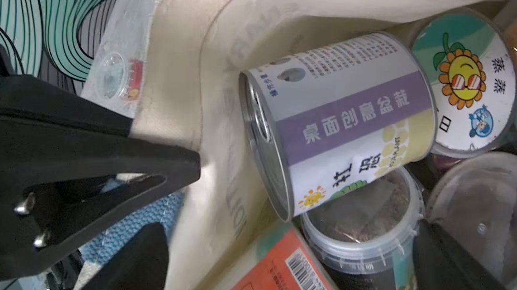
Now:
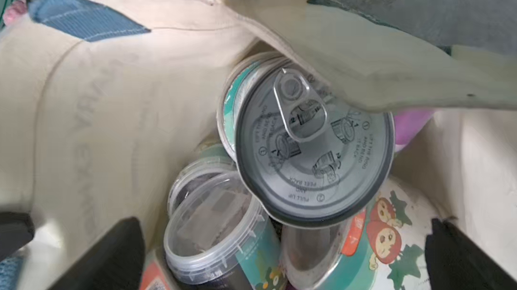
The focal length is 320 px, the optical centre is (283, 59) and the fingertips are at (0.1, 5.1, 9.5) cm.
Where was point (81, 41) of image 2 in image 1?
out of view
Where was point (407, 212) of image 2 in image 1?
out of view
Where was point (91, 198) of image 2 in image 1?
[232, 145]
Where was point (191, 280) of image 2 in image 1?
[339, 266]
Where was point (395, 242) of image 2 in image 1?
out of view
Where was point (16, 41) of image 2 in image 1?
out of view
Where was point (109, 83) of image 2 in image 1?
[261, 30]
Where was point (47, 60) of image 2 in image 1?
out of view
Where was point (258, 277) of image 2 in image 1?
[403, 280]
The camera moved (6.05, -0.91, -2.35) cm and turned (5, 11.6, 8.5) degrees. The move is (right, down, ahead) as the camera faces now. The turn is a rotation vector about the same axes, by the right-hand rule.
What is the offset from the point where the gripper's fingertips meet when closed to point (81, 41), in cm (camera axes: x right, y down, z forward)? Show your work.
Match in image 1: out of view, so can't triangulate
Depth by eye ≈ 18.3 cm
Right of the camera = (x - centre x) * depth / focal length = (81 - 283) * 18.3 / 320 = -11.6 cm
Down from the camera = (y - centre y) * depth / focal length = (41 - 59) * 18.3 / 320 = -1.0 cm
Offset = (right, down, depth) - fingertips = (-11.6, -1.0, 18.3) - (0.1, 5.1, 9.5) = (-11.7, -6.1, 8.8) cm
Is that point where the fingertips would close? no
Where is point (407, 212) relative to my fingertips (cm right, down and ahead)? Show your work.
Match in image 1: out of view, so can't triangulate
Depth by eye ≈ 18.9 cm
Right of the camera ≈ 7.3 cm
Down from the camera ≈ 8.4 cm
Offset = (right, down, depth) - fingertips = (7.3, 8.4, 18.9) - (0.1, 5.1, 9.5) = (7.2, 3.3, 9.4) cm
Is that point where the fingertips would close? no
